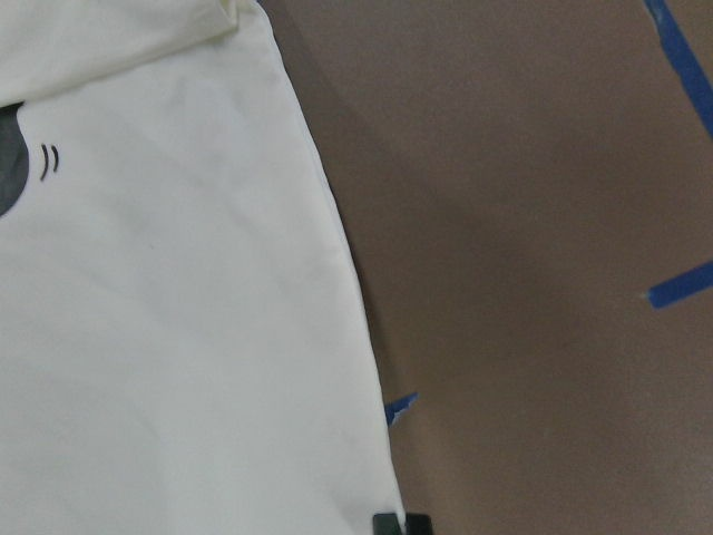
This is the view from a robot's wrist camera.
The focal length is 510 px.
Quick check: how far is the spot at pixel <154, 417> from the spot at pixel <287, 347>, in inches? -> 3.6 inches
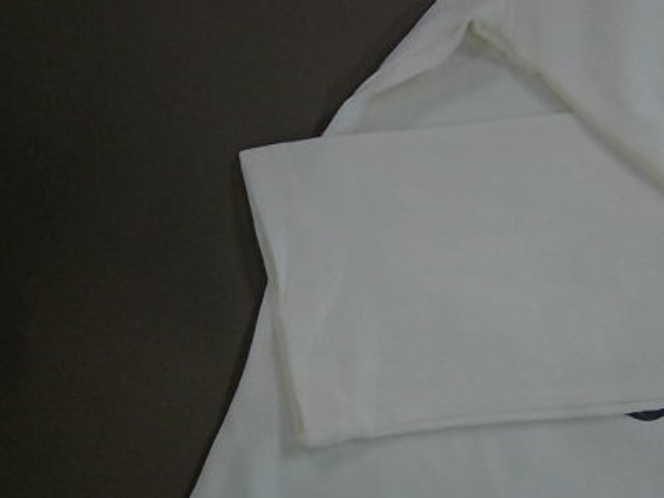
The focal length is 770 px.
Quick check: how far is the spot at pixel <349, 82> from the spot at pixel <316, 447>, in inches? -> 5.6 inches
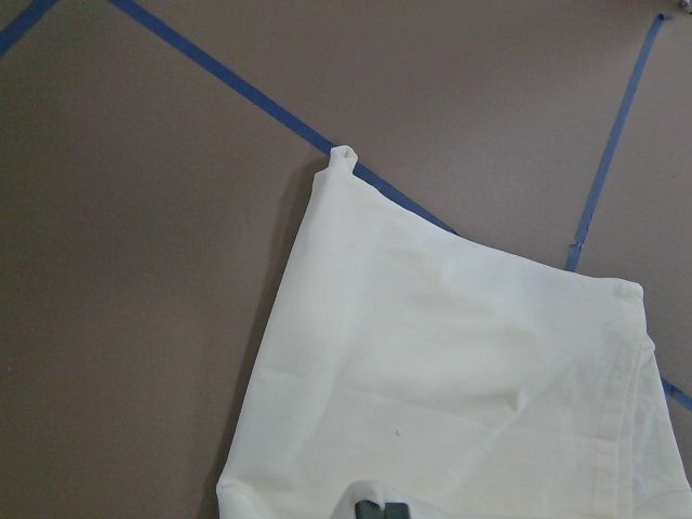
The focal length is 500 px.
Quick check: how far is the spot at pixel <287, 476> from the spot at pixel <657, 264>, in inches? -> 14.1 inches
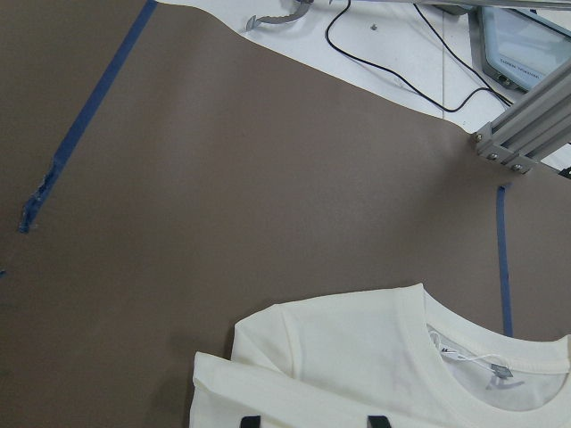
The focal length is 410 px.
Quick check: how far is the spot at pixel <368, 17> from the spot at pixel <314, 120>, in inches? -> 15.1 inches
